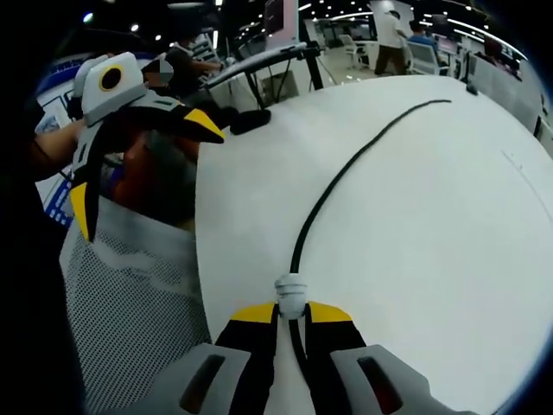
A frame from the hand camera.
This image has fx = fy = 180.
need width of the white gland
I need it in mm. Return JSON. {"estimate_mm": 20}
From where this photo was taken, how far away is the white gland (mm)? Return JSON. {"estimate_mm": 115}
